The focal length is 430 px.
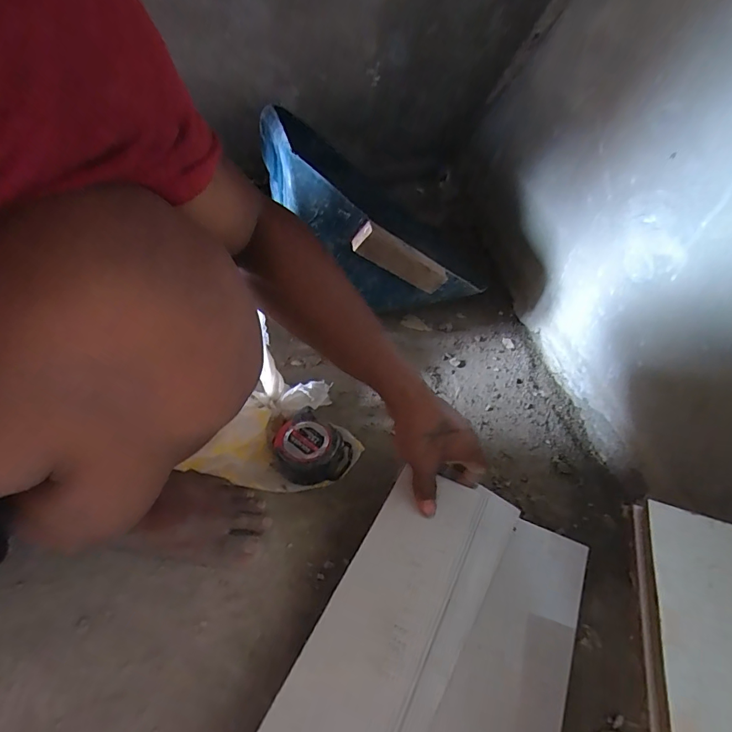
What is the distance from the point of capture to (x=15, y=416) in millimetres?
152

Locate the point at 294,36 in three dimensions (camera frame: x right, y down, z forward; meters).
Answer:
(-0.090, -0.419, 0.553)

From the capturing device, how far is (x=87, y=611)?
0.413 metres

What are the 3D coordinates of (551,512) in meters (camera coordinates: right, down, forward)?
(0.210, 0.167, 0.493)

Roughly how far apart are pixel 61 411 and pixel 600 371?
0.563 metres

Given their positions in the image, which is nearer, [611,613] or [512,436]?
[611,613]

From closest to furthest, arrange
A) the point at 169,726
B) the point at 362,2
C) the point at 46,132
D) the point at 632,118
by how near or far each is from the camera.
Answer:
the point at 46,132 < the point at 169,726 < the point at 632,118 < the point at 362,2

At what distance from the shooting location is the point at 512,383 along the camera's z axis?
639 mm

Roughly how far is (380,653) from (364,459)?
23.2 cm

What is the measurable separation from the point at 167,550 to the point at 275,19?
613 mm

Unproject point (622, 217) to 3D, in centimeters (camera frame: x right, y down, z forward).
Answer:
(28.4, -16.4, 48.1)

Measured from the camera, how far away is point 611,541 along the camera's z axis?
47.3 centimetres

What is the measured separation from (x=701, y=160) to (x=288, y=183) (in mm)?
419

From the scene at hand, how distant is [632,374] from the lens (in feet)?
1.608

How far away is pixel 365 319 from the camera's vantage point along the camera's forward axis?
0.357 meters

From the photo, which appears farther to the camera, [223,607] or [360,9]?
[360,9]

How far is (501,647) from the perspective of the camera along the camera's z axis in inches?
19.43

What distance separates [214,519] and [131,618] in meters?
0.109

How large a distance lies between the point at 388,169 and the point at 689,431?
2.751 ft

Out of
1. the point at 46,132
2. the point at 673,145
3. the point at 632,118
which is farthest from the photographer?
the point at 632,118

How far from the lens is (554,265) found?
24.20 inches

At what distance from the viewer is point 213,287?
0.167 metres
